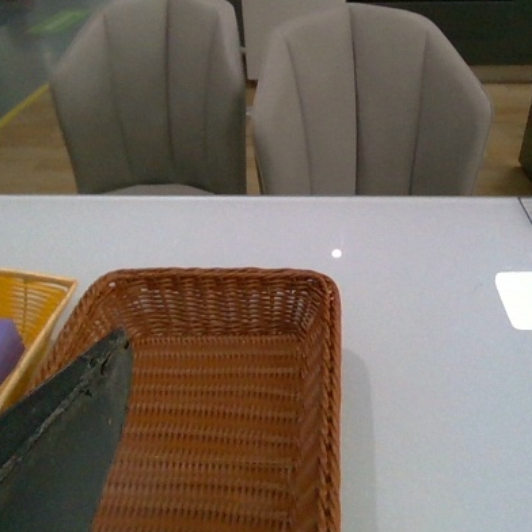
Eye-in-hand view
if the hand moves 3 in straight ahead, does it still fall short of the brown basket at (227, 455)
Yes
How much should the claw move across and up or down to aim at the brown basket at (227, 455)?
Left: 3.0 in / down: 12.1 in
